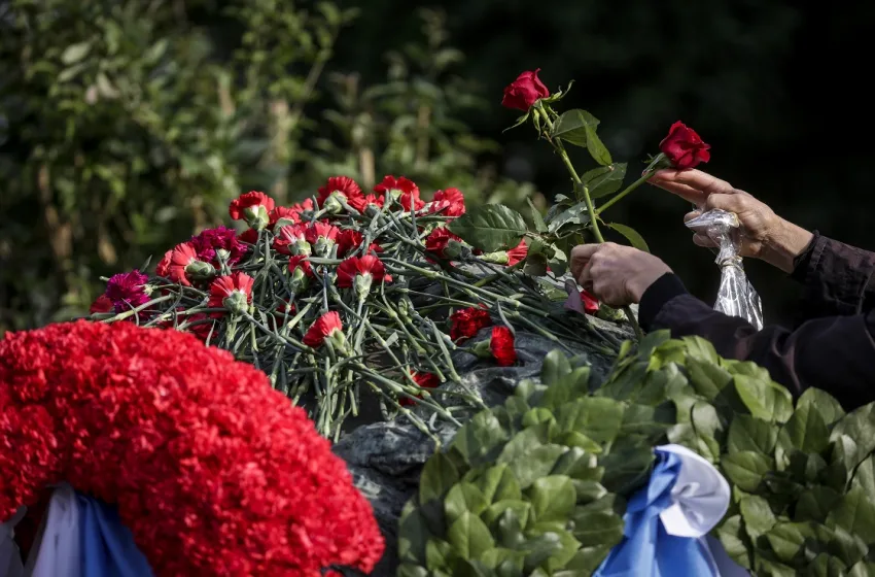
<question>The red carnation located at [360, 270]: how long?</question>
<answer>About 0.06 m</answer>
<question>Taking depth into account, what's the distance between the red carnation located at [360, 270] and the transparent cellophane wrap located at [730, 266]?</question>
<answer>About 0.50 m</answer>
